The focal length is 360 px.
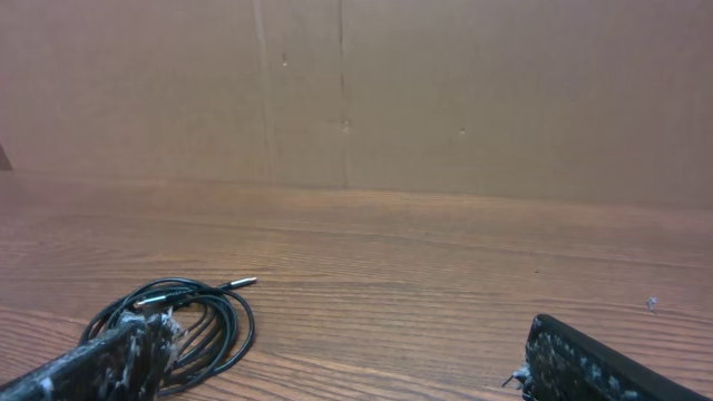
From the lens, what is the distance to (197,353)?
317 mm

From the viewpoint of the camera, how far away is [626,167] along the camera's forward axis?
1.740ft

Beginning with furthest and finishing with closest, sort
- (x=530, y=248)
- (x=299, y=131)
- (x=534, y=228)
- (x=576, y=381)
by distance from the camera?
(x=299, y=131)
(x=534, y=228)
(x=530, y=248)
(x=576, y=381)

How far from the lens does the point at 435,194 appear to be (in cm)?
61.4

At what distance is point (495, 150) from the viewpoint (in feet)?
1.860

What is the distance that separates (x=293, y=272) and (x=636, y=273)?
0.389 metres

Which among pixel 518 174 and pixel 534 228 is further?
pixel 518 174

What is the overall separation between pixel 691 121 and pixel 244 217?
652mm

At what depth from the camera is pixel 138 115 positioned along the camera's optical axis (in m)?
0.698

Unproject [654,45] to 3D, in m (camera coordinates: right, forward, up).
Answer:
(0.391, 0.465, 0.200)

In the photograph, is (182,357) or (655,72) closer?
(182,357)

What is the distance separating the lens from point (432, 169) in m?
0.603

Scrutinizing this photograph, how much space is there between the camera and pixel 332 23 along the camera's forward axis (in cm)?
55.3

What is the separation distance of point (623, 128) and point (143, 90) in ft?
2.642

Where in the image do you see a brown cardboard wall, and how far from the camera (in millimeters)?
(447,100), 556 millimeters

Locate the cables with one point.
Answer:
[206, 318]

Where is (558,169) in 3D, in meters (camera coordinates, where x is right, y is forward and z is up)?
(0.317, 0.555, 0.045)

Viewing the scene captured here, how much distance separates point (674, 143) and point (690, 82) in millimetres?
81

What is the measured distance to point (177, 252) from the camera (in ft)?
1.592
